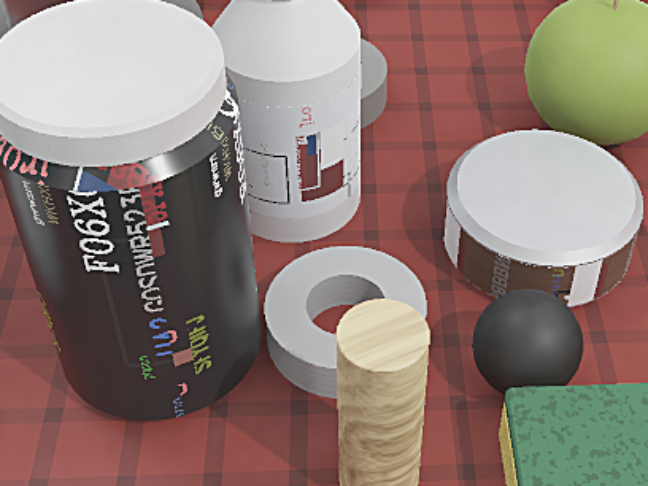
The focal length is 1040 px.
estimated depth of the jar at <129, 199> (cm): 31.5
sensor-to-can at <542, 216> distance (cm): 42.5
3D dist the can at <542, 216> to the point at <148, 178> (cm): 18.1
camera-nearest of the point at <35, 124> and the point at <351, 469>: point at <35, 124>
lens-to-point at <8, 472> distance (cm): 38.9
